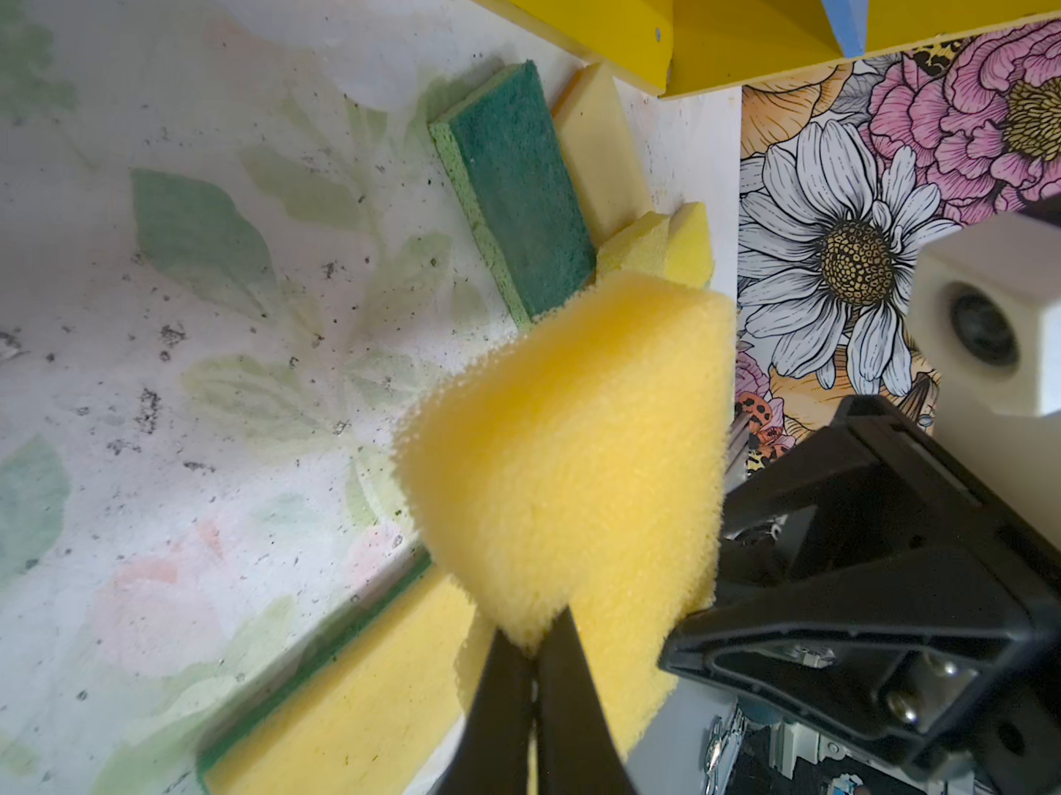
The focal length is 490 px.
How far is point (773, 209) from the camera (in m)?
0.685
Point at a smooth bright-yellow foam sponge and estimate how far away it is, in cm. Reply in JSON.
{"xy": [562, 455], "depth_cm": 7.6}
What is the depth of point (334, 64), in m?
0.184
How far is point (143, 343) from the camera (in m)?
0.144
